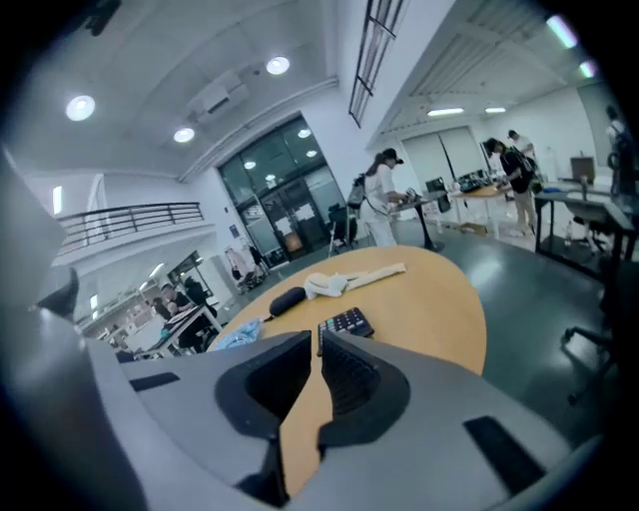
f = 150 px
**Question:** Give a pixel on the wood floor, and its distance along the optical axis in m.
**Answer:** no wood floor in view

**Question:** Camera-to-calculator range?
**Answer:** about 0.33 m

